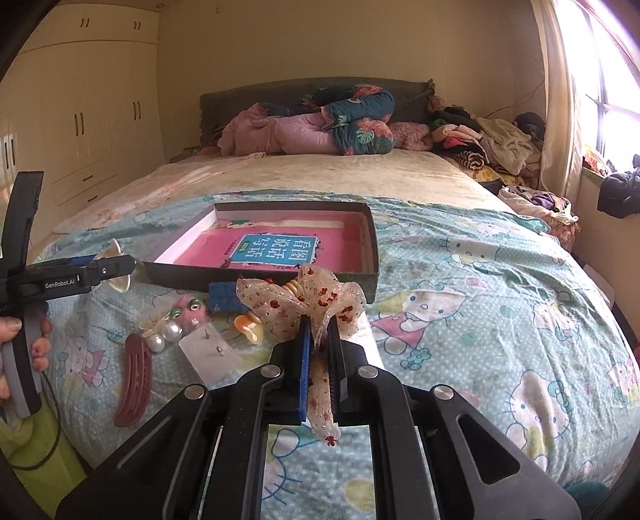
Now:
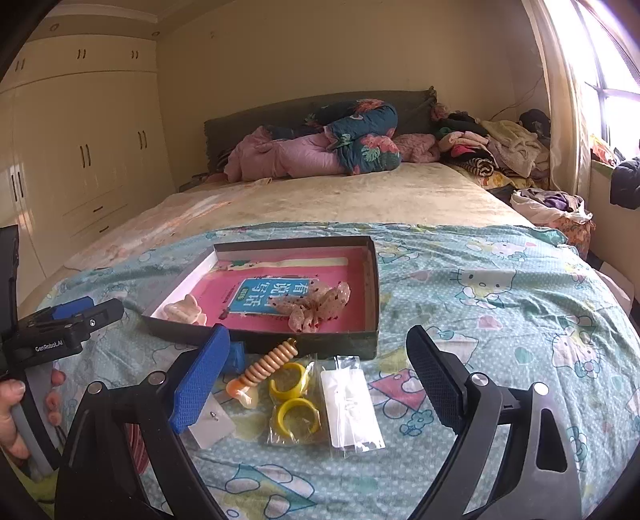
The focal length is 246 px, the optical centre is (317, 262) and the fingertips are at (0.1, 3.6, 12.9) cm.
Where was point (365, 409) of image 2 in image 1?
[368, 343]
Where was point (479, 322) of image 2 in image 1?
[466, 281]
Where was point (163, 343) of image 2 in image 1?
[164, 289]
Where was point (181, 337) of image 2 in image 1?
[181, 283]
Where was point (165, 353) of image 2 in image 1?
[166, 298]
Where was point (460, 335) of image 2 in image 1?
[450, 288]
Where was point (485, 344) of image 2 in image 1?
[473, 298]
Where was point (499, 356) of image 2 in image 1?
[486, 309]
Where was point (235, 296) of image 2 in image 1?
[237, 248]
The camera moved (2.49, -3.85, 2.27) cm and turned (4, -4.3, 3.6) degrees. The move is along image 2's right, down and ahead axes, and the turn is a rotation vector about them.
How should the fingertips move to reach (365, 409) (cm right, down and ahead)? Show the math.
Match in image 1: (368, 343)
Lens distortion: too large to triangulate
Estimated depth ≈ 16.9 cm
Right of the camera ≈ 3.9 cm
Down from the camera ≈ 11.8 cm
Offset = (right, down, depth) − fingertips = (3.9, 11.8, 16.9) − (0.1, 3.6, 12.9) = (3.8, 8.2, 4.0) cm
Is that point where the fingertips would close? no
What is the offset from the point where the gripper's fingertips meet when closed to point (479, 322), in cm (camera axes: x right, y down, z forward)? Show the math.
Match in image 1: (466, 281)
Lens distortion: too large to triangulate
Estimated depth ≈ 23.0 cm
Right of the camera ≈ 18.4 cm
Down from the camera ≈ 6.9 cm
Offset = (right, down, depth) − fingertips = (18.4, 6.9, 23.0) − (0.1, 3.6, 12.9) = (18.3, 3.3, 10.1) cm
Is that point where the fingertips would close? no
